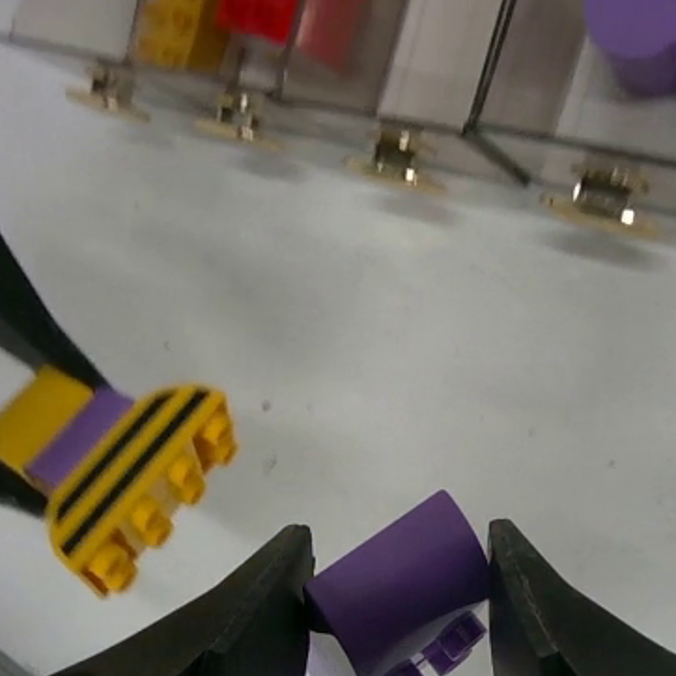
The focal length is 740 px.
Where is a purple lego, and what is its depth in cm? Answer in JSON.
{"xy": [107, 408], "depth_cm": 21.5}
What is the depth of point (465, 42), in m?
0.290
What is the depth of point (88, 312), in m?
0.396
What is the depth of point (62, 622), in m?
0.418
